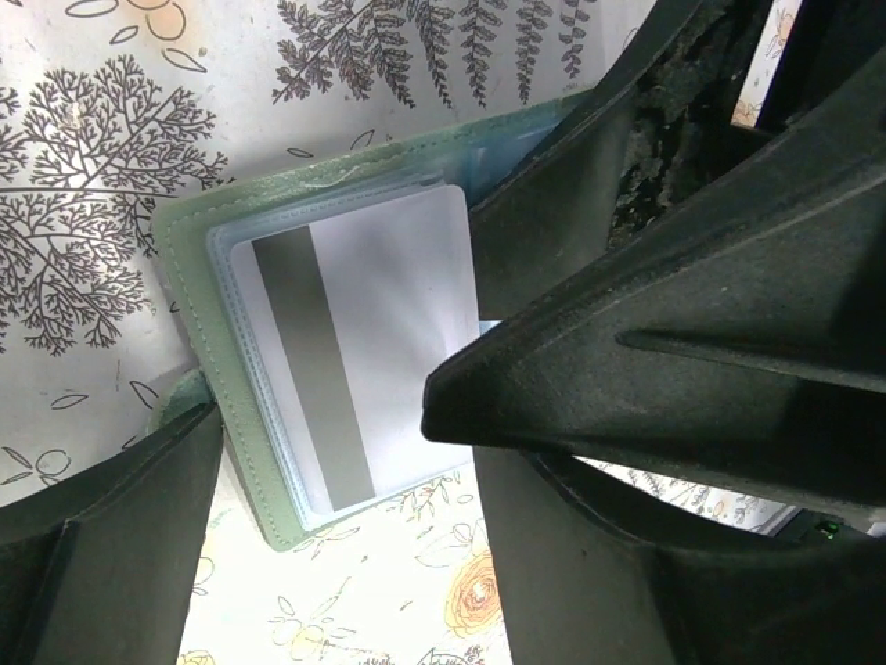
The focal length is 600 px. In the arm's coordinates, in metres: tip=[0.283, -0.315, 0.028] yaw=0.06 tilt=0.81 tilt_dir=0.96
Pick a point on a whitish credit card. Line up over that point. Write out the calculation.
Whitish credit card: at (377, 312)
Spot straight below the gripper: (345, 411)
Offset right in the image: about 0.006 m
Offset up in the image: about 0.026 m
Image right, in the arm's axes = (cos(yaw), sin(yaw)) = (cos(0.06), sin(0.06)) = (0.998, 0.060)
Image up, in the arm's axes = (-sin(yaw), cos(yaw)) = (-0.060, 0.998)
Move = offset right * image right + offset up * image up = 0.006 * (0.998, 0.060) + 0.026 * (-0.060, 0.998) = (0.004, 0.026) m
Goal = tip + move = (0.283, -0.315) + (0.004, 0.026) = (0.287, -0.289) m
Distance to move = sqrt(0.004^2 + 0.026^2) = 0.026 m
Lined up before moving (within 0.02 m)? 0.026 >= 0.02, so no
